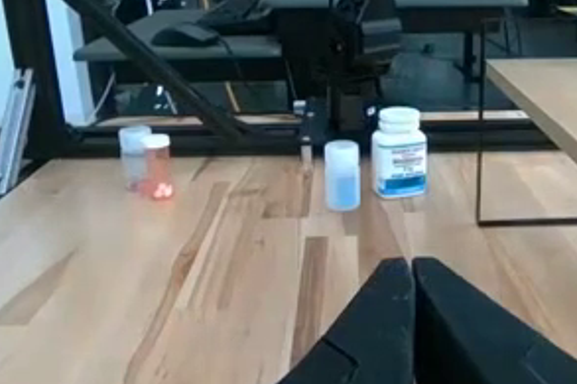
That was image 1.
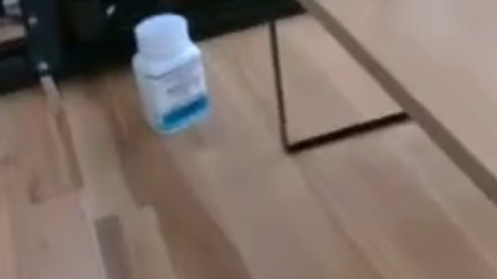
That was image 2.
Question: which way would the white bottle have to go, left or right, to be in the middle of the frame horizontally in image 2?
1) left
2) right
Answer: 2) right

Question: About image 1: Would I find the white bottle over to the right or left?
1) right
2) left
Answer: 1) right

